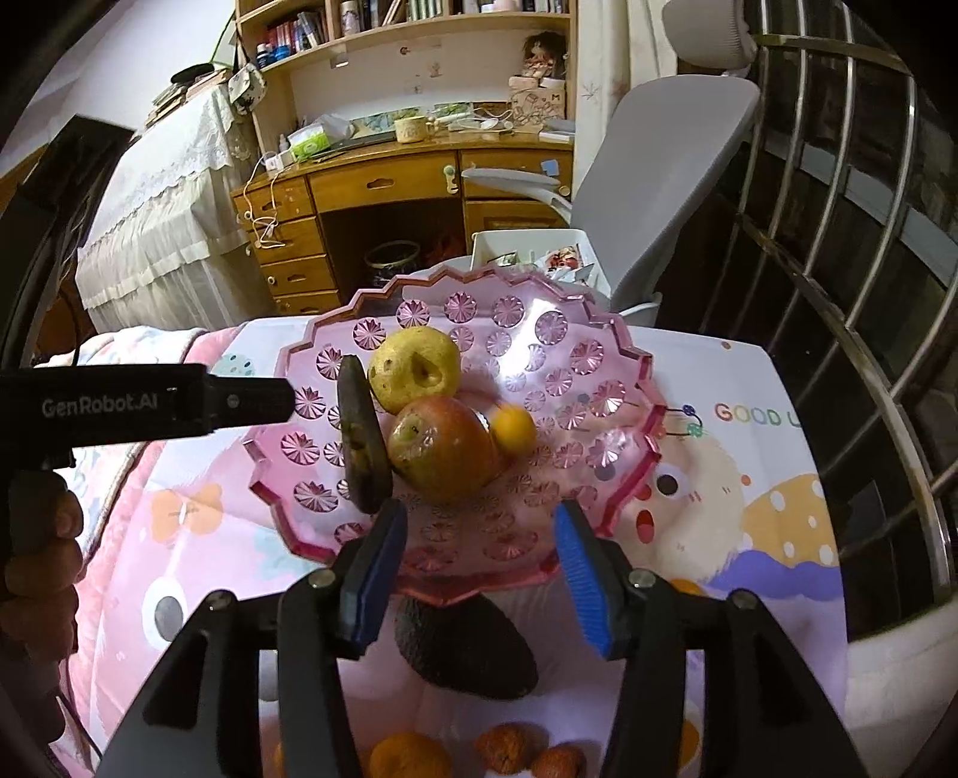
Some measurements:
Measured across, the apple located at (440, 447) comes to 70 mm.
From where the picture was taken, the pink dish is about 300 mm away.
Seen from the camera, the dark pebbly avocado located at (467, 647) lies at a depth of 145 mm.
